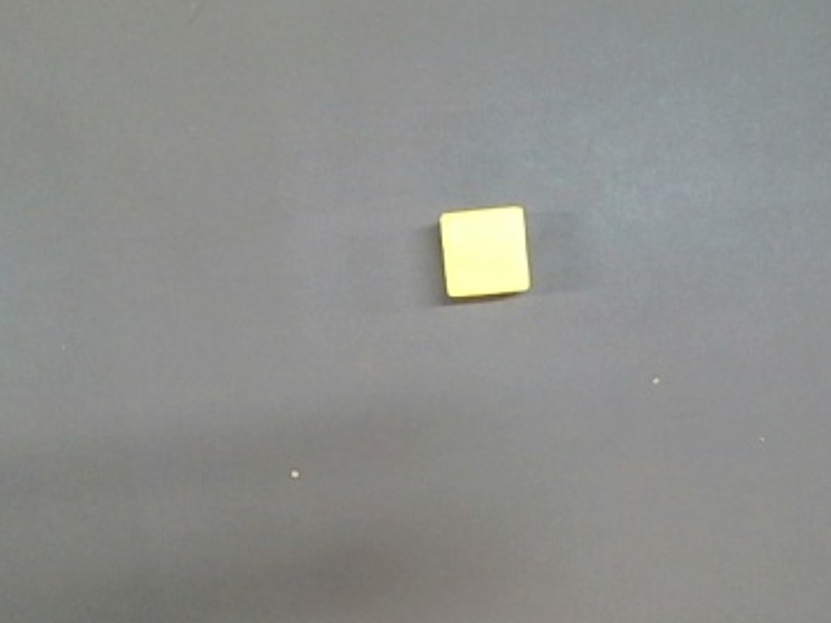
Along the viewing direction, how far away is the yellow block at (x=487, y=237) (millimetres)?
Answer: 522 millimetres
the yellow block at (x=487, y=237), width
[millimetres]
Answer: 47 millimetres
